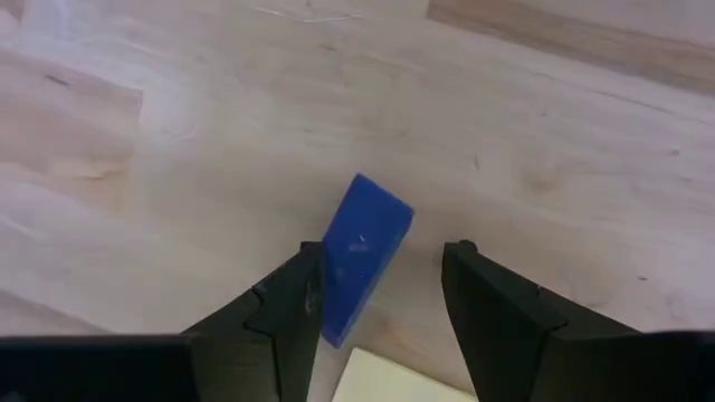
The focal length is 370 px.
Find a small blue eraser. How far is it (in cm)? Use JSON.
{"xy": [363, 251], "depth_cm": 10.4}
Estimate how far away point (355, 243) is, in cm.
10.5
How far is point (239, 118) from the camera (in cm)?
11.3
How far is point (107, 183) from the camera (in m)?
0.124
